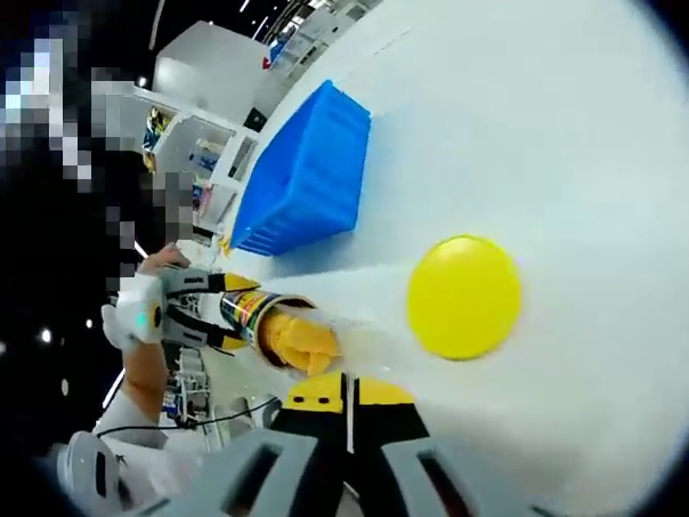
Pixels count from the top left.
Input: Which is nearer to the camera, would you say: the point at (267,198) or the point at (519,152)?
a) the point at (267,198) b) the point at (519,152)
Output: b)
Input: Which of the point at (427,373) and the point at (269,200) is the camera farther from?
a) the point at (427,373) b) the point at (269,200)
Output: b)
Input: How far away from the viewer does the point at (235,322) sit?
a) 13.1 cm b) 23.5 cm
Output: b)
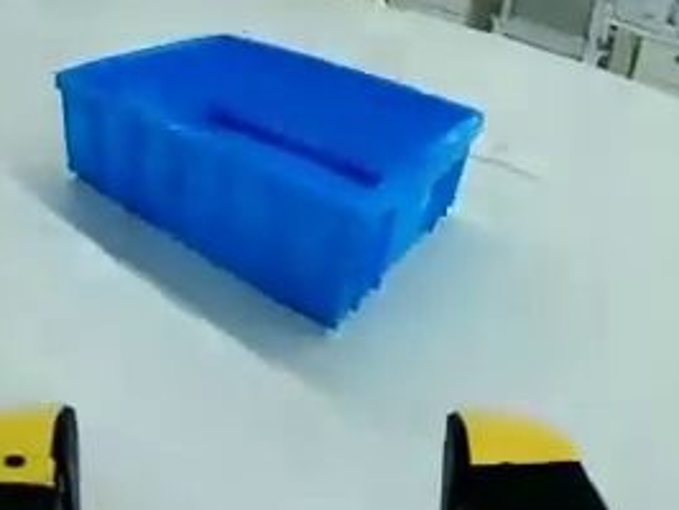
Input: Which is nearer to the camera, would you say: the point at (590,409) or the point at (356,29)?
a) the point at (356,29) b) the point at (590,409)
Output: b)
Input: Which of the point at (269,470) and the point at (269,103) is the camera farther from?
a) the point at (269,470) b) the point at (269,103)
Output: b)
Input: How far away from the viewer does the point at (333,399) sit?
a) 36.6 cm b) 22.6 cm
Output: b)
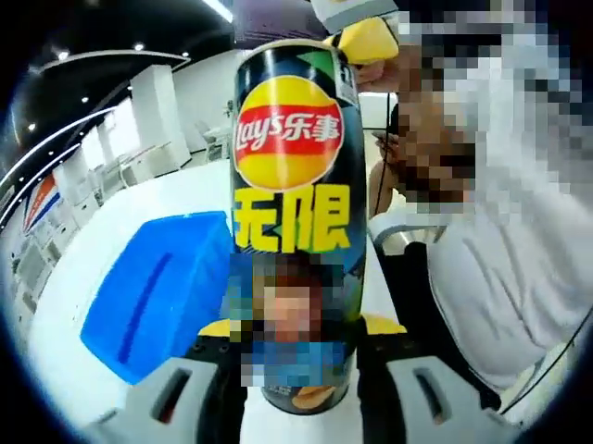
Input: Which is nearer to the camera, would you say: the point at (329,188) or the point at (230,90)?
a) the point at (329,188) b) the point at (230,90)
Output: a)
Input: Which of the point at (298,246) and the point at (136,200) is the camera farther from?
a) the point at (136,200) b) the point at (298,246)
Output: a)
Input: How far away from the viewer does the point at (225,363) sit?
a) 19.3 cm b) 3.1 cm c) 5.7 cm d) 10.5 cm
Output: c)
